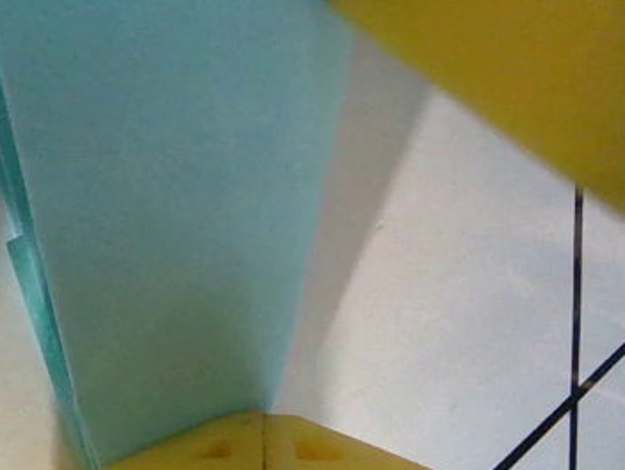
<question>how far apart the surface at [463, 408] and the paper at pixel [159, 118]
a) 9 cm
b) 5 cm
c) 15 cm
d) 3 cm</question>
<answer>a</answer>
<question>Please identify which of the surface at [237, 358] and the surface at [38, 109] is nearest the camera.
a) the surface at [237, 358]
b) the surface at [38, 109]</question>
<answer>b</answer>
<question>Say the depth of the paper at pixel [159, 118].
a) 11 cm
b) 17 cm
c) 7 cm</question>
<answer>c</answer>
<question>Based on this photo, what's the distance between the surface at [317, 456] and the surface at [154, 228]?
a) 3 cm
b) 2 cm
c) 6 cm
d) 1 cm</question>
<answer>a</answer>
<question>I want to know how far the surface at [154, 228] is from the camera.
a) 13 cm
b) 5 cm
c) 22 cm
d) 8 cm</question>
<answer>d</answer>
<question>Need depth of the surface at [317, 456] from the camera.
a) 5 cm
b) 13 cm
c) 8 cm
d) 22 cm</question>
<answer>c</answer>
